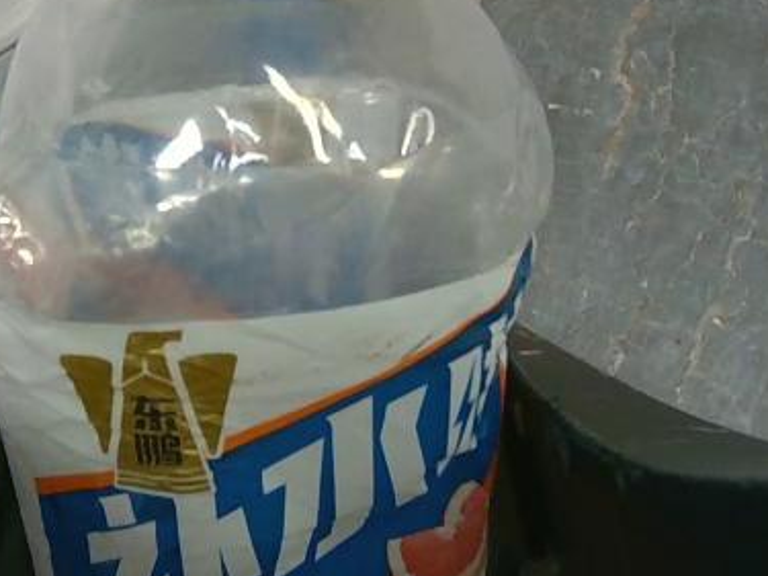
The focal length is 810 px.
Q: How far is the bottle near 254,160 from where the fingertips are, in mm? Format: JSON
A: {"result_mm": 83}
